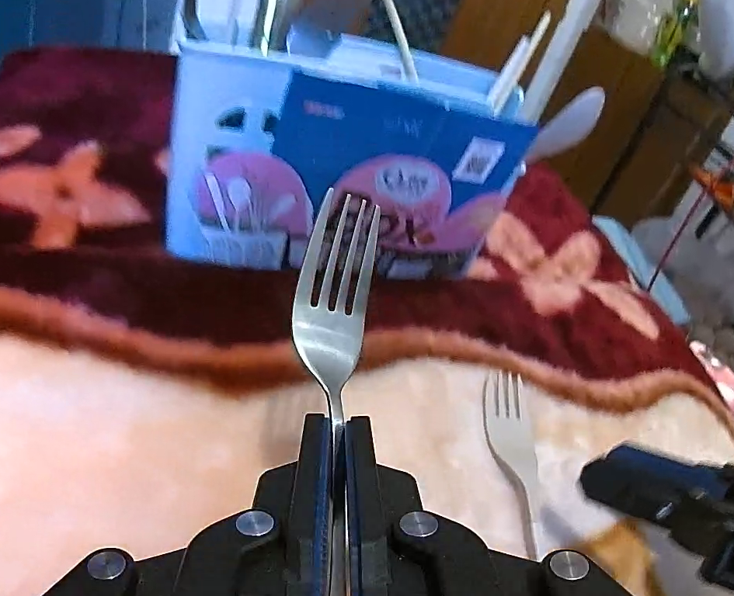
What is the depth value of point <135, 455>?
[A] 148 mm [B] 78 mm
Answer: A
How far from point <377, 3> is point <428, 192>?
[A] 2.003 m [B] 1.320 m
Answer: B
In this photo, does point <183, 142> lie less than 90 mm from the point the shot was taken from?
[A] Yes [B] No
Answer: B
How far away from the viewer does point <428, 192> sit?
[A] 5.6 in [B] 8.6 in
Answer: B
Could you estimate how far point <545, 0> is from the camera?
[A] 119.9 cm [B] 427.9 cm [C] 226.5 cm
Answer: A
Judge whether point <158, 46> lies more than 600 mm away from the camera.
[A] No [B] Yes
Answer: B
